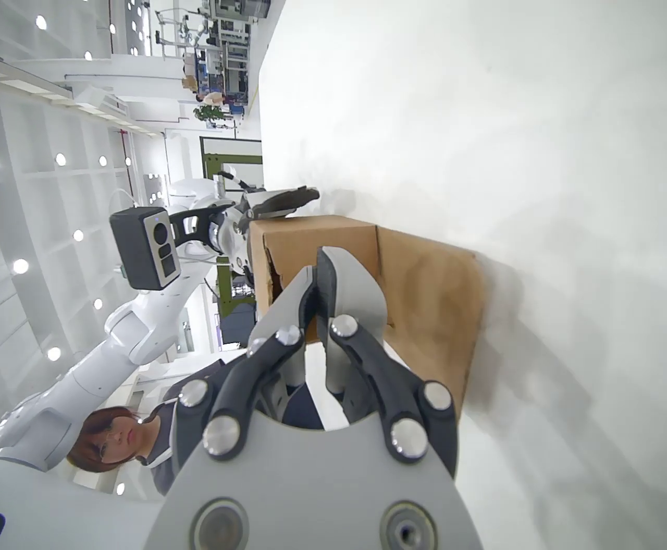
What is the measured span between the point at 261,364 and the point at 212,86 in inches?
229.52

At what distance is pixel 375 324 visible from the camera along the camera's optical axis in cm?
9.5

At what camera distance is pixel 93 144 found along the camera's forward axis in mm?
4769

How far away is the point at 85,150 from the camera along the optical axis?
4.561 metres

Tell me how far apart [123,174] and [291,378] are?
25.391 ft

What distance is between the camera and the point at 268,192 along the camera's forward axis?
0.634 feet

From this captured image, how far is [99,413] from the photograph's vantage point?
66.2cm

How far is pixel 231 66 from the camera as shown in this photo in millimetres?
4212

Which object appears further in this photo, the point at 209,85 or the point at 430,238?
the point at 209,85

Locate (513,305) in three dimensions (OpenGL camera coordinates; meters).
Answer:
(0.070, -0.017, -0.090)

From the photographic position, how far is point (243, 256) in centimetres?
25.7

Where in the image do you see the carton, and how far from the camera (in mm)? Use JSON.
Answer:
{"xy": [312, 232], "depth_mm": 162}

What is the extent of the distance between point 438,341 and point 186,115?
6.980 meters

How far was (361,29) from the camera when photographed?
0.171 metres

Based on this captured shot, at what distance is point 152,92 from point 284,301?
20.184ft

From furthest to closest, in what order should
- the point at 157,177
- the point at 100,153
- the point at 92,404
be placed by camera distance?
the point at 157,177 > the point at 100,153 > the point at 92,404

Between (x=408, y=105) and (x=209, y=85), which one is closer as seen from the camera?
(x=408, y=105)

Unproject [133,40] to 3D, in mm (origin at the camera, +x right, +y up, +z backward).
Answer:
(-3856, 4335, -4395)
